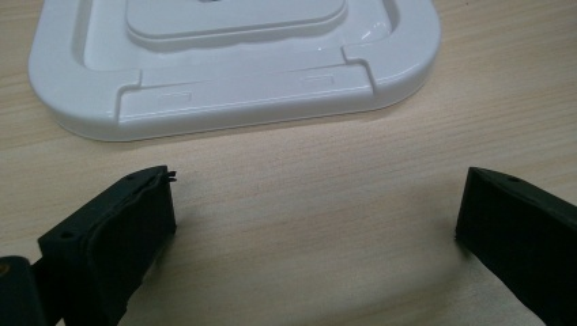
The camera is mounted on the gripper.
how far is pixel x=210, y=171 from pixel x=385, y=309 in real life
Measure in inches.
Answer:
approx 2.9 inches
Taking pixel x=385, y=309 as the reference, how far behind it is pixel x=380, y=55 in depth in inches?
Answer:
Something like 1.2 inches.
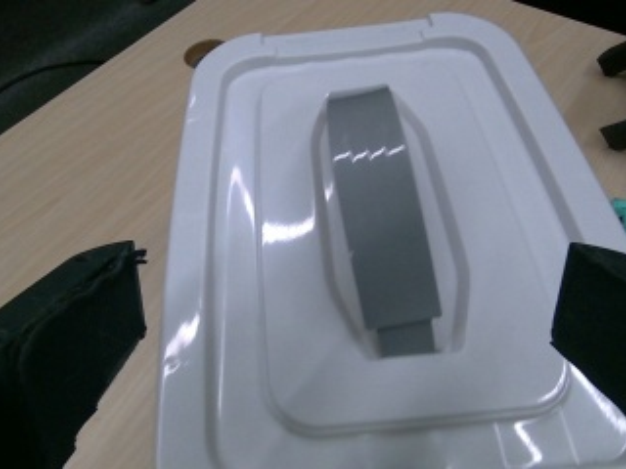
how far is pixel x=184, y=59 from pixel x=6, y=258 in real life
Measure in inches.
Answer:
approx 10.1 inches
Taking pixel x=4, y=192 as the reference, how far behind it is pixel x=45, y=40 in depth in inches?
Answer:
Something like 49.5 inches.
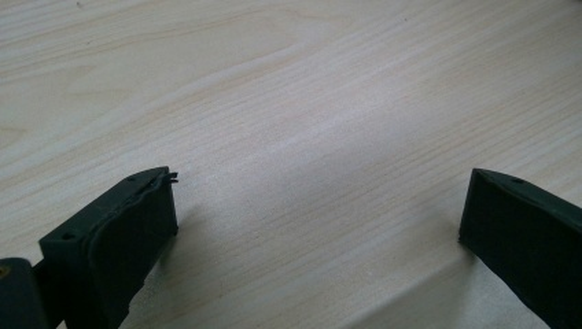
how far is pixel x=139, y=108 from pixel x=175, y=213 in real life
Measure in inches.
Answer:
approx 2.0 inches
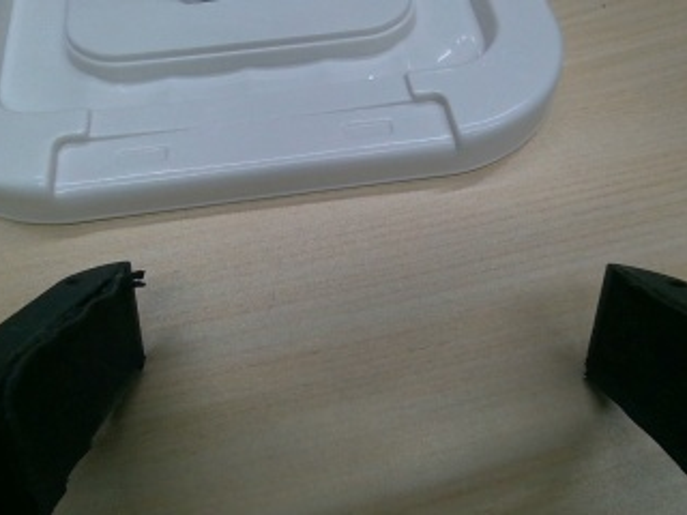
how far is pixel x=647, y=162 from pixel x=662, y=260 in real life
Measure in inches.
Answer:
approx 1.2 inches
